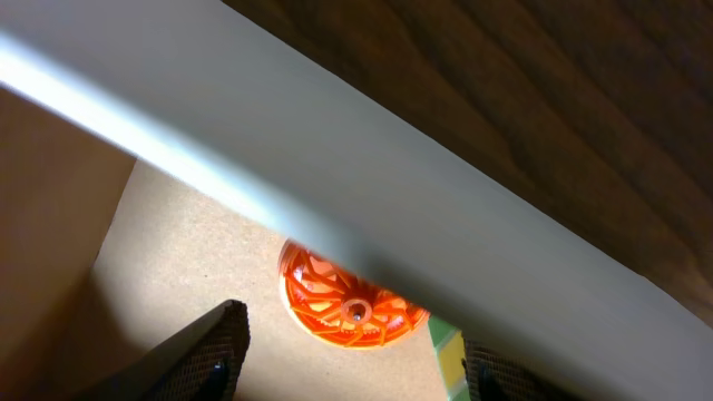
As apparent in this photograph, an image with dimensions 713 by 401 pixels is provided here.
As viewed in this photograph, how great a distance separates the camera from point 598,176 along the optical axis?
12.5 cm

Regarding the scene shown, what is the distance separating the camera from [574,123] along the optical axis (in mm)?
119

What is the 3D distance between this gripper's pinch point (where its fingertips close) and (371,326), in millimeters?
38

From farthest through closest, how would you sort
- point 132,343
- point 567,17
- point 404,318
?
point 132,343
point 404,318
point 567,17

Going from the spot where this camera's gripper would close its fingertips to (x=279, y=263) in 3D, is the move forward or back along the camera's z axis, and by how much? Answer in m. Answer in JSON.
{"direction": "forward", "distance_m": 0.043}

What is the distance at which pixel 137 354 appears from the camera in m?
0.16

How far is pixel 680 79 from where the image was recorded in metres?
0.11

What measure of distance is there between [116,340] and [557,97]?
0.20 m

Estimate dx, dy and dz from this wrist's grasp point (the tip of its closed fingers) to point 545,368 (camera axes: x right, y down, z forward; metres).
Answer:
(0.034, -0.005, -0.032)

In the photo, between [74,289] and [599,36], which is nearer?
[599,36]

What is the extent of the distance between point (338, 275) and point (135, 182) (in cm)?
8.1

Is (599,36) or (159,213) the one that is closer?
(599,36)

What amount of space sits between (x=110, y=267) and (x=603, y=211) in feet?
0.62

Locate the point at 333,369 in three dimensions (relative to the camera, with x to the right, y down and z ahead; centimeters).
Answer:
(-0.9, 7.5, 15.8)

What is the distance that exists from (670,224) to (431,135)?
9.4 cm

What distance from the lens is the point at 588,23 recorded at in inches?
4.28

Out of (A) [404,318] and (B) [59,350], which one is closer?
(A) [404,318]

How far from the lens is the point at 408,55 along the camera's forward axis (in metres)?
0.11

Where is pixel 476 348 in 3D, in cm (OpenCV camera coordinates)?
(2.9, 3.5, 8.4)

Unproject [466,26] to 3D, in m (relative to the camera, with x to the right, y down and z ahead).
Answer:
(0.035, -0.053, 0.110)

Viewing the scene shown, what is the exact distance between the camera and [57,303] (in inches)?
5.56

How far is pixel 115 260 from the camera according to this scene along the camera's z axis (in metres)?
0.14

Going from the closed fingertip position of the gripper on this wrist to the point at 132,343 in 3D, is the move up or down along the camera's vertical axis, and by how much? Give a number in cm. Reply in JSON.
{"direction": "down", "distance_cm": 2.8}

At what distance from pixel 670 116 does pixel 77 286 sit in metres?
0.23

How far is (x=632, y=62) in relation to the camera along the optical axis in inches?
4.41

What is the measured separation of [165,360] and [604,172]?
0.462 ft

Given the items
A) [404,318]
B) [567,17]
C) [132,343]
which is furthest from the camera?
[132,343]
